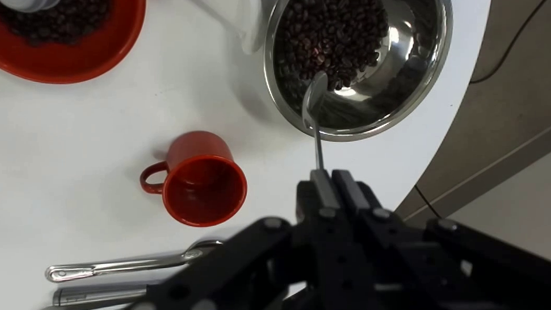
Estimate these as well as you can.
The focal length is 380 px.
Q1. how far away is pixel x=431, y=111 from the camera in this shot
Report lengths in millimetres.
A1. Estimated at 531 mm.

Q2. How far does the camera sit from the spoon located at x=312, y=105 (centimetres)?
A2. That's 31.0 cm.

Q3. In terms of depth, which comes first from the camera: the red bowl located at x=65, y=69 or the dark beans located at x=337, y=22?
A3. Going with the red bowl.

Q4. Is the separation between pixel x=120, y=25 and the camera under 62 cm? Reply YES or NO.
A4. YES.

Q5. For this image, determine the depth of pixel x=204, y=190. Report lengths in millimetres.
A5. 476 mm, roughly.

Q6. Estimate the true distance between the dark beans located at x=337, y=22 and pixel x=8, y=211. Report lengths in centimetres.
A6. It's about 44.1 cm.

